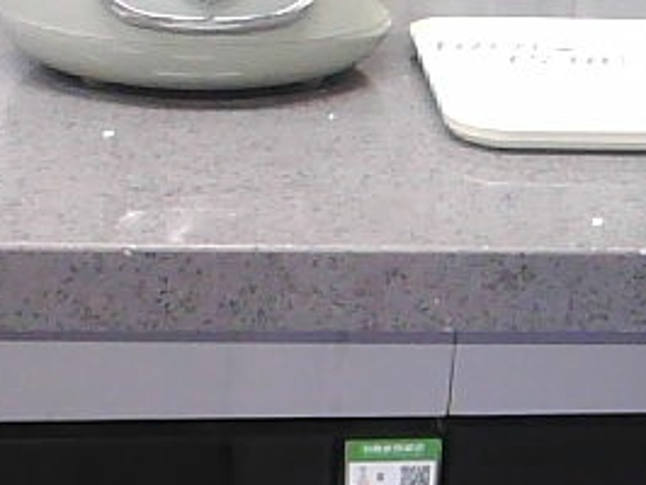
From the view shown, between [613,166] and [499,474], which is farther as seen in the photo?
[613,166]

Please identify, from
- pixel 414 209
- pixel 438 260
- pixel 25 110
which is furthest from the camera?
pixel 25 110

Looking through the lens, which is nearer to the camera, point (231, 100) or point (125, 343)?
point (125, 343)

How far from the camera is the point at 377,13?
726mm

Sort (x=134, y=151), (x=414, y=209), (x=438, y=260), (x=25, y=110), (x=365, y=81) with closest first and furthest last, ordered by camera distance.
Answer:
(x=438, y=260) → (x=414, y=209) → (x=134, y=151) → (x=25, y=110) → (x=365, y=81)

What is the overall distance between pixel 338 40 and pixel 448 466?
10.51 inches

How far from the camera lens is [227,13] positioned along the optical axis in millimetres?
648

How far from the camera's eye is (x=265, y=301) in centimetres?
50.7

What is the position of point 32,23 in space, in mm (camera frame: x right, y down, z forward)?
(-162, -123, 685)

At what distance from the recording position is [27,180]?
56.4 centimetres

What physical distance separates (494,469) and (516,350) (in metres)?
0.06

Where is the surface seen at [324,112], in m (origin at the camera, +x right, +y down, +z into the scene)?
(0.001, -0.073, 0.679)

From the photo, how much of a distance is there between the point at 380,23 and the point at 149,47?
0.493ft

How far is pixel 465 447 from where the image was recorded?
55.2 cm

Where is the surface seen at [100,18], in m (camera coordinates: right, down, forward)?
(-0.120, -0.121, 0.658)

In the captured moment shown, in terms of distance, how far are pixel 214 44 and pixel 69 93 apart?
3.77 inches

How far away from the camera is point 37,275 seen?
496mm

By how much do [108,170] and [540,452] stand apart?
244mm

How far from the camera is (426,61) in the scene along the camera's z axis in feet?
2.45

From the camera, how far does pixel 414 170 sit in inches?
23.30

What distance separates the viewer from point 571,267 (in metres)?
0.51

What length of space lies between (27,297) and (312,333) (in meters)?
0.12

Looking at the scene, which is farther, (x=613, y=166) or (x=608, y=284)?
(x=613, y=166)
